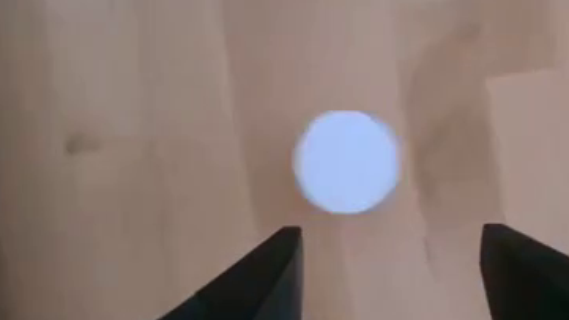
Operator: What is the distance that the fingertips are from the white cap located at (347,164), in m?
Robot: Something like 0.112 metres.
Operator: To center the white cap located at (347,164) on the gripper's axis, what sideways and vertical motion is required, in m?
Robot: Move 0.010 metres to the left and 0.020 metres down.
